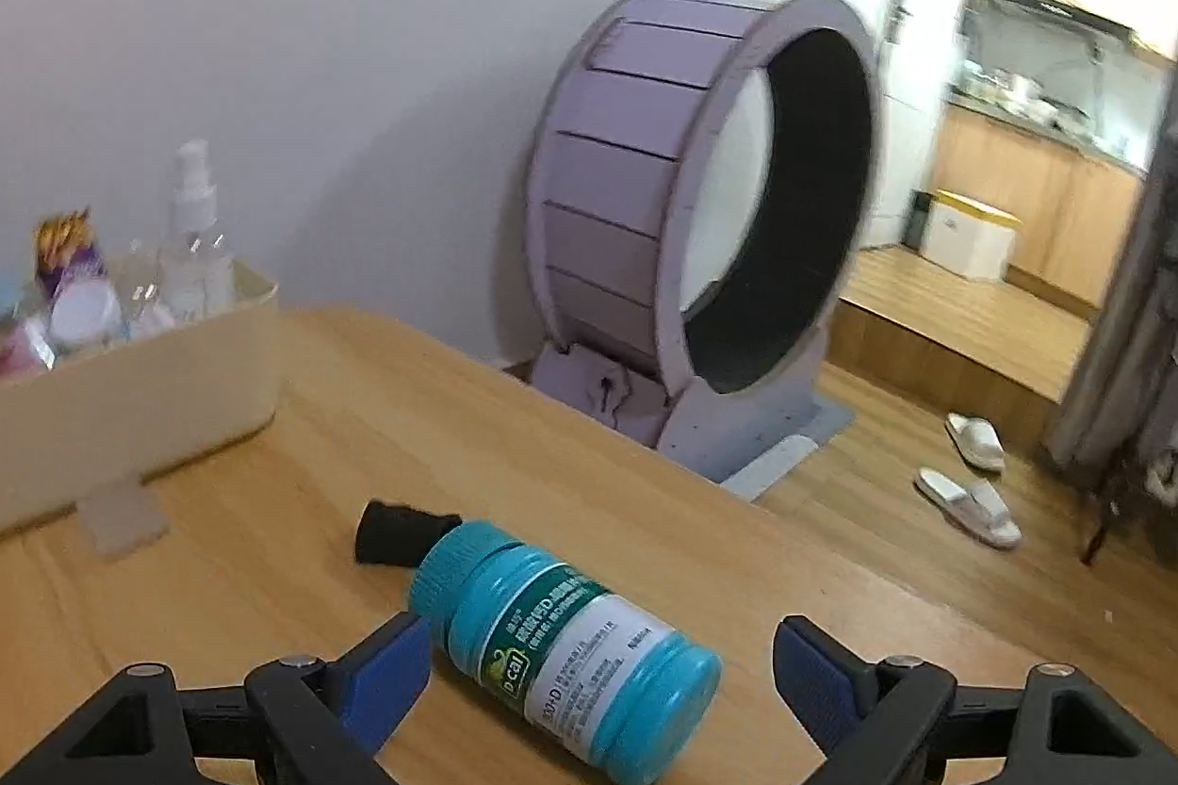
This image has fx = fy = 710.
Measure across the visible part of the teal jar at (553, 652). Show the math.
Physical size ≈ 4.4 cm
Endpoints: (514, 710), (601, 584)
Apparent size = √((601 − 514)² + (710 − 584)²) = 153 px
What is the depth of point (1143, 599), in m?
1.163
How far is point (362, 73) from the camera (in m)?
0.850
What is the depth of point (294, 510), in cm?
27.5
